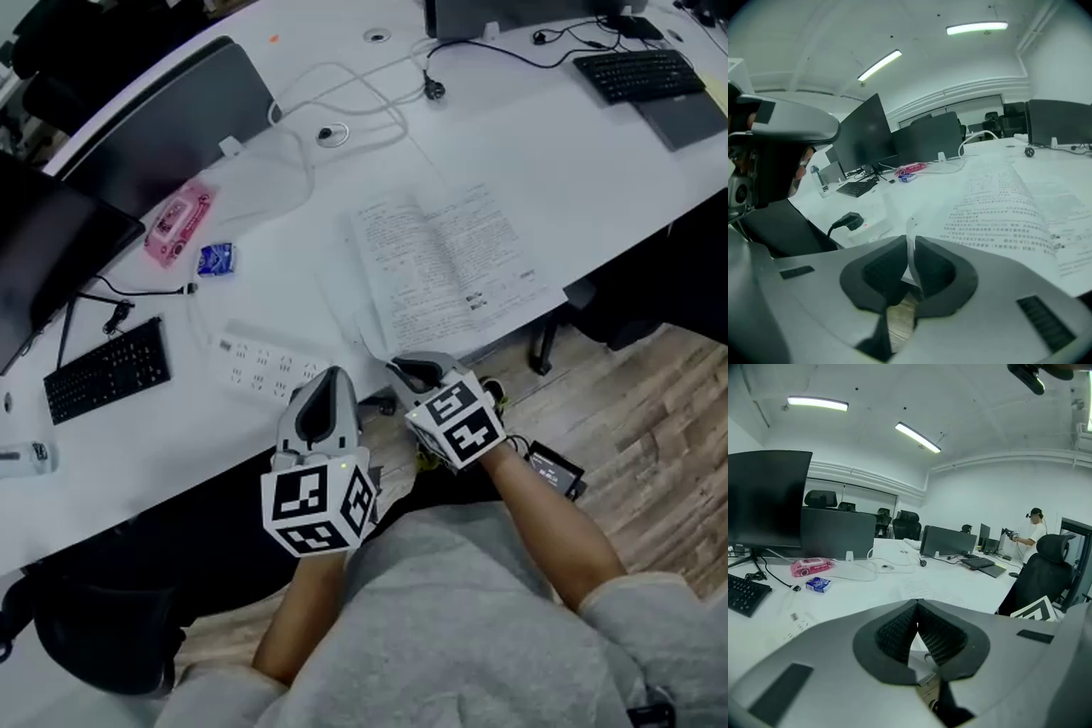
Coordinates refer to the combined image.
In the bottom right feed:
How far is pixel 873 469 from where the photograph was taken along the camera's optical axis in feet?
8.744

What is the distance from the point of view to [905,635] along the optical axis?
7.7 centimetres

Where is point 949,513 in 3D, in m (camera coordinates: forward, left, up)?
(3.066, -1.136, 0.930)

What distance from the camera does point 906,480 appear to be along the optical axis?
10.655 feet

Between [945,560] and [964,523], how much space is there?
7.266 ft

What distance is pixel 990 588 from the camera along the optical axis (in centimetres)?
51.8

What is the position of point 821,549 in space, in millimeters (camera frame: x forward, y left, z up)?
(477, 431, -19)

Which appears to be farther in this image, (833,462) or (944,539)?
(833,462)

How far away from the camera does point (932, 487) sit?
363.3 centimetres

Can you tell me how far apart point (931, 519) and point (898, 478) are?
166.7 centimetres

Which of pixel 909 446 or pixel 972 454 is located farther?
pixel 909 446

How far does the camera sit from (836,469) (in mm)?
2208

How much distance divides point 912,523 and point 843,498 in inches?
102.77

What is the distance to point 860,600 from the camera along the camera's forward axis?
0.317 m

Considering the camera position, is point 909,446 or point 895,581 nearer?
point 895,581

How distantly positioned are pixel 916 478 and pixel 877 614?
13.211 feet

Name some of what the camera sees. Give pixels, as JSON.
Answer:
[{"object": "person", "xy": [1034, 531]}]

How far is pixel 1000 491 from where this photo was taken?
1.938m
